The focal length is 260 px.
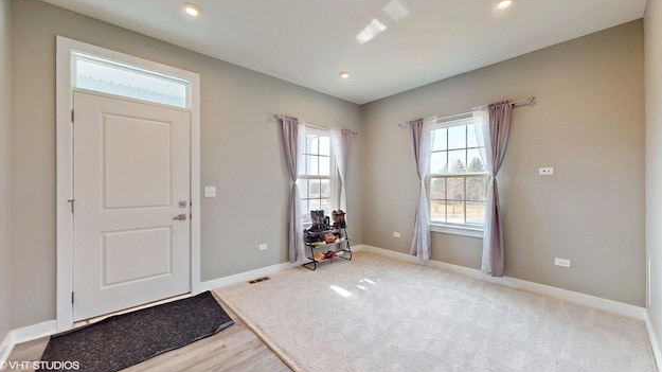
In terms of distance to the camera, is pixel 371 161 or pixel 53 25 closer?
pixel 53 25

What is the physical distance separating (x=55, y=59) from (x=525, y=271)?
5099 millimetres

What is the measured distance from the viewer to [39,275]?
218cm

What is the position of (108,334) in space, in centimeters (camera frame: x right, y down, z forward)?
(-181, 121, 216)

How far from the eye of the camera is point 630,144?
97.5 inches

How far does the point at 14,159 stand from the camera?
2072 mm

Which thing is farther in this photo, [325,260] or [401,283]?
[325,260]

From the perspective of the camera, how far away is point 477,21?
8.03 feet

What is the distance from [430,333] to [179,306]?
238 centimetres

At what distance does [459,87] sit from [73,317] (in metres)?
4.89

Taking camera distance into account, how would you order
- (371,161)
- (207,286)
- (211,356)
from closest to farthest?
(211,356) → (207,286) → (371,161)

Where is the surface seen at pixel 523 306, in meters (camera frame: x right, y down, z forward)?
(1.92, 1.20, 2.65)

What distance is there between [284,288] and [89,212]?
6.64ft

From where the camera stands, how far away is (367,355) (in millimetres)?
1905

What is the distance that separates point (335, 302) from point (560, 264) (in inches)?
96.9

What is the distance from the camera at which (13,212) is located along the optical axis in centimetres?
207

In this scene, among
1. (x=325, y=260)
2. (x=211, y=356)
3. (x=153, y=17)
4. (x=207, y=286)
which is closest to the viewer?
(x=211, y=356)

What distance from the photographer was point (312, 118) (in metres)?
4.15

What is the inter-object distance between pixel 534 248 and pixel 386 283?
1.73 m

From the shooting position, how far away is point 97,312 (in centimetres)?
240

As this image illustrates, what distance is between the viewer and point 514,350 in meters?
1.96

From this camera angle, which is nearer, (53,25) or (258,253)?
(53,25)

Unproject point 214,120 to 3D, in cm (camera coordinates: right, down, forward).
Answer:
(-138, -78, 312)
